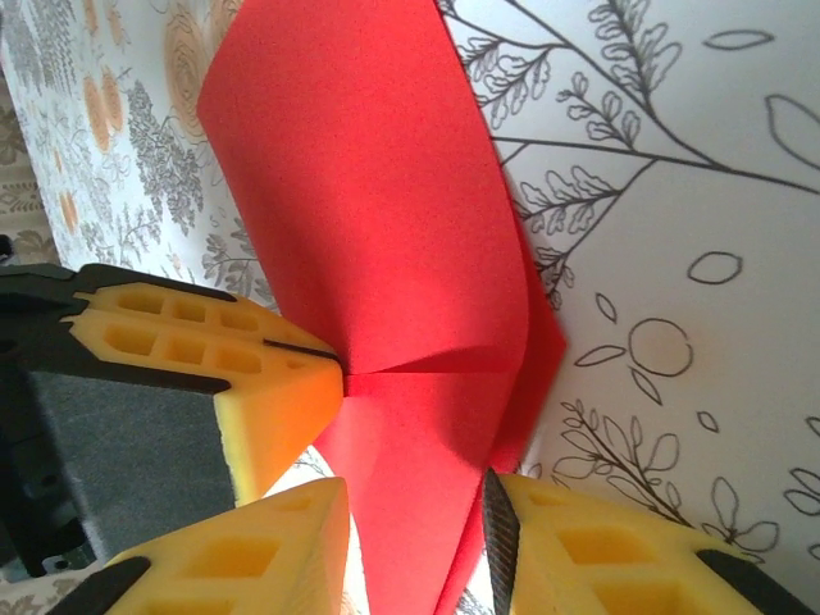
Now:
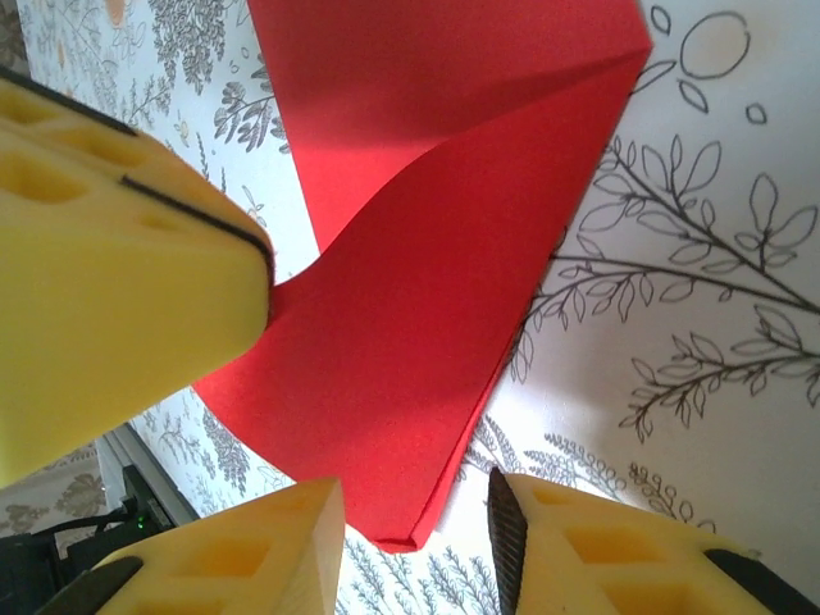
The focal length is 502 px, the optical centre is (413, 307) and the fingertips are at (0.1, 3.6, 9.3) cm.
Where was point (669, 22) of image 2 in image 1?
[614, 312]
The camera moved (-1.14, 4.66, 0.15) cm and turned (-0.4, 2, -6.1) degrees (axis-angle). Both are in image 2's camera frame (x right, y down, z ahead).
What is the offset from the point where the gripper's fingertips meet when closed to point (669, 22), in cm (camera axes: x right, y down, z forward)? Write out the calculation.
Match in image 1: (614, 312)
Lens distortion: small
With the camera's turn undone = (614, 312) rotated by (0.4, -2, 6.1) degrees = (592, 329)
Disparity in y = 329 - 22 = 307 px
Pixels from centre = 329 - 307 = 22 px
Depth = (focal length · move down - pixels from centre · move ahead) / disparity = (502 · 4.66 - 22 · 0.15) / 307 = (2339.32 - 3.3) / 307 = 2336.02 / 307 = 7.6 cm
Right of the camera = (x - centre x) · depth / focal length = (669 - 413) · 7.6 / 502 = 3.9 cm
Down from the camera = (y - centre y) · depth / focal length = (22 - 307) · 7.6 / 502 = -4.3 cm
Offset = (right, down, depth) - fingertips = (3.9, -4.3, 7.6) - (0.1, 3.6, 9.3) = (3.8, -7.9, -1.7) cm
Would closing now pinch that exact spot? no
